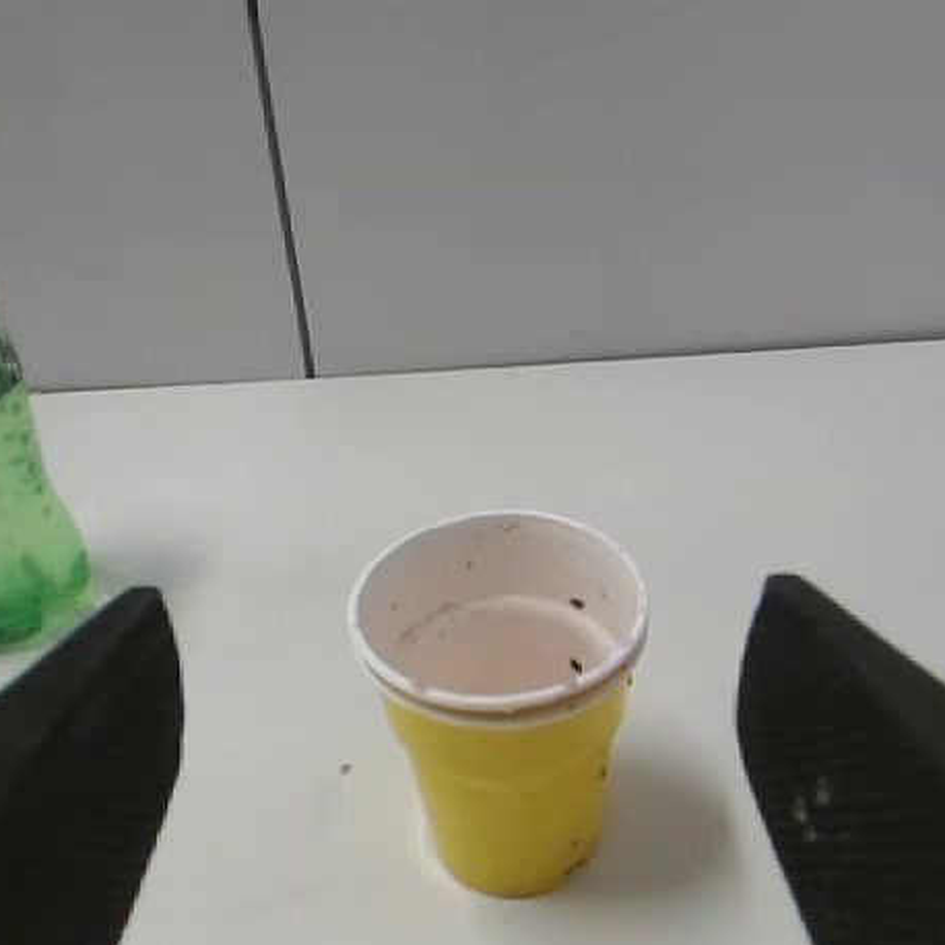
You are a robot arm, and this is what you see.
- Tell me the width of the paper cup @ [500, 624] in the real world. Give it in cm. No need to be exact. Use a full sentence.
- A gripper closing on the paper cup @ [500, 624] needs an opening of about 6 centimetres.
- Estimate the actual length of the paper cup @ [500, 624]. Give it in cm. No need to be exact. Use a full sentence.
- The true length of the paper cup @ [500, 624], not its pixel size, is 9 centimetres.
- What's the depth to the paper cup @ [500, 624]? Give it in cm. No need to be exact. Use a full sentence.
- The camera is separated from the paper cup @ [500, 624] by 28 centimetres.
